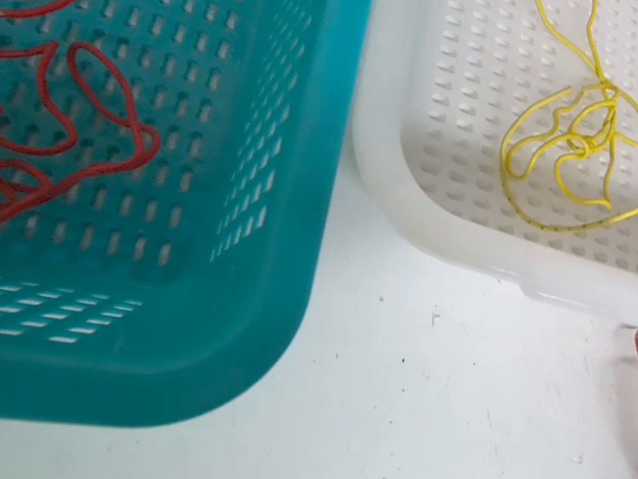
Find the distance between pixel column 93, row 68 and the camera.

9.7 in

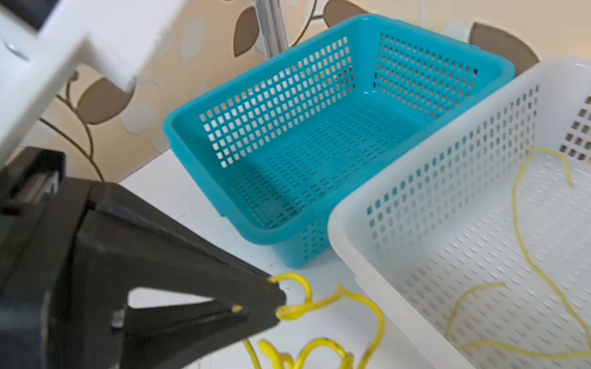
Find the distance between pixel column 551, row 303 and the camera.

12.4 in

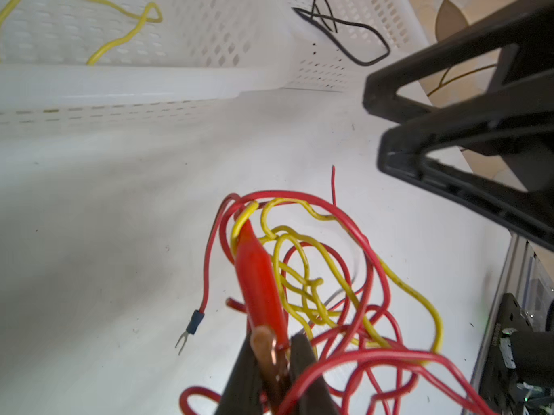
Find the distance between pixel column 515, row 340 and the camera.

14.8 in

